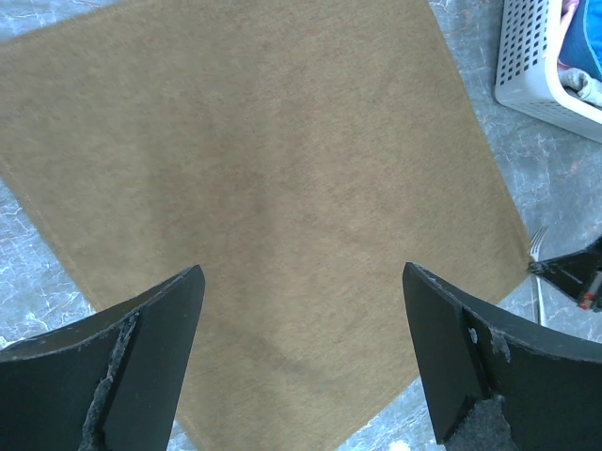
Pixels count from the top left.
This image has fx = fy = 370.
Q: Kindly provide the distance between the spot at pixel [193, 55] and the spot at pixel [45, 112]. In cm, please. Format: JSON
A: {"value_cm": 13.3}
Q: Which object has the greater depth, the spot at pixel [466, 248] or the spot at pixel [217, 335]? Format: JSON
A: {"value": "spot at pixel [466, 248]"}
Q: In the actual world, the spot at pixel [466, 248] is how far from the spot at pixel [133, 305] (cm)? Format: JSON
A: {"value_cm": 44.6}
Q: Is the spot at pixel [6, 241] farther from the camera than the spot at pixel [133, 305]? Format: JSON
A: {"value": true}
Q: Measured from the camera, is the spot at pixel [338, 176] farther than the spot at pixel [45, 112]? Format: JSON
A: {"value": true}
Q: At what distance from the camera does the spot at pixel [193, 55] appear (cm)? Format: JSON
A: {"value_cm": 34.0}
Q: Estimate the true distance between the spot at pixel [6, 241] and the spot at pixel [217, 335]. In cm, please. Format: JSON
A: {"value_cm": 18.8}
